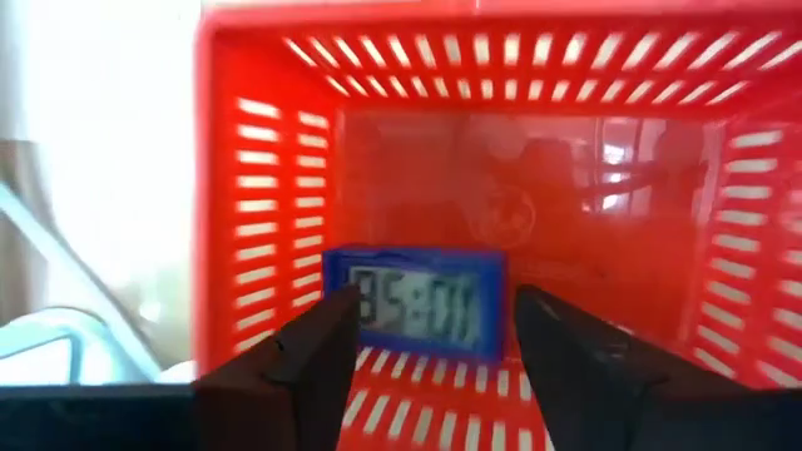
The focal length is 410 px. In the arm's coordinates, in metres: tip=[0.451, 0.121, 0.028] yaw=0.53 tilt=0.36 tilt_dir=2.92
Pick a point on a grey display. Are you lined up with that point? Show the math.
Grey display: at (420, 301)
Where the gripper would land: (455, 280)
Gap right in the picture ≈ -0.012 m
Gap up in the picture ≈ -0.007 m
Picture right, in the arm's axes = (cos(yaw), sin(yaw)) = (cos(0.53), sin(0.53)) = (0.863, 0.506)
Picture up, in the arm's axes = (-sin(yaw), cos(yaw)) = (-0.506, 0.863)
Move = gap right · picture right + gap up · picture up = -0.012 · (0.863, 0.506) + (-0.007) · (-0.506, 0.863) = (-0.007, -0.012) m
Target = tip + move = (0.451, 0.121) + (-0.007, -0.012) = (0.444, 0.109) m
Distance to move = √((-0.007)² + (-0.012)²) = 0.014 m
Lined up (within 0.02 m)? 0.014 < 0.02, so yes
